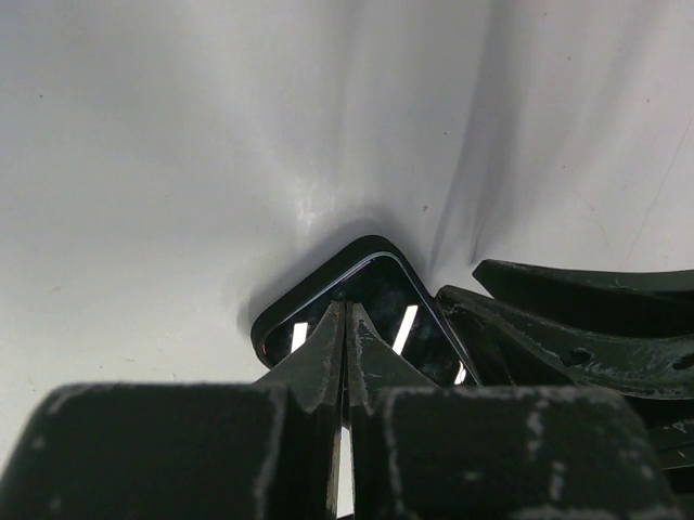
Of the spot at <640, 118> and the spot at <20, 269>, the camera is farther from the spot at <640, 118>.
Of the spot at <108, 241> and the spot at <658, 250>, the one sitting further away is the spot at <658, 250>.
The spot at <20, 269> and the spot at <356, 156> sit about 0.123 meters from each other.
